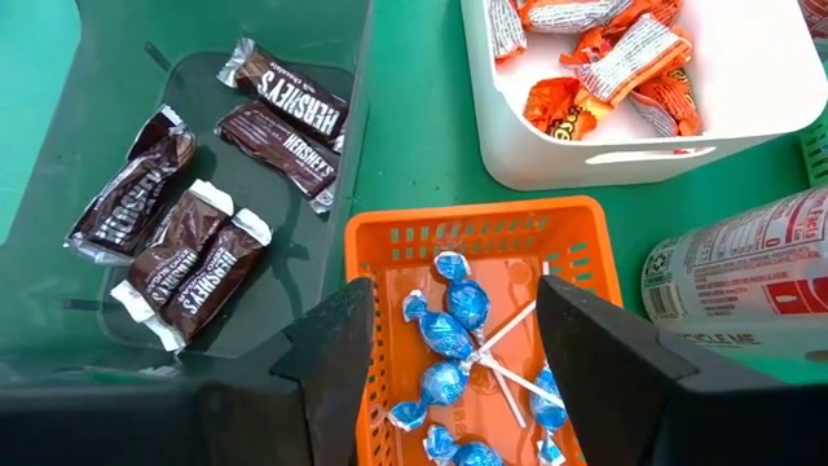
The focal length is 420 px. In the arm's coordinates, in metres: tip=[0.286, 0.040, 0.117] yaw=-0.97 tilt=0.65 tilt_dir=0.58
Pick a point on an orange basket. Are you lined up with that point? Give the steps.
Orange basket: pixel (510, 234)
Where the gripper would land, going straight down: (430, 328)
Offset right in the picture ≈ 0.038 m
Offset up in the picture ≈ 0.043 m
Picture right, in the arm's axes = (cos(yaw), sin(yaw)) = (cos(-0.97), sin(-0.97)) = (0.565, -0.825)
Picture up, in the arm's axes = (-sin(yaw), cos(yaw)) = (0.825, 0.565)
Move = offset right · picture right + offset up · picture up = 0.038 · (0.565, -0.825) + 0.043 · (0.825, 0.565) = (0.057, -0.007) m
Goal = tip + move = (0.286, 0.040) + (0.057, -0.007) = (0.343, 0.033) m
Length of the move = √(0.057² + (-0.007)²) = 0.057 m
Lined up (within 0.02 m)? 0.057 ≥ 0.02, so no
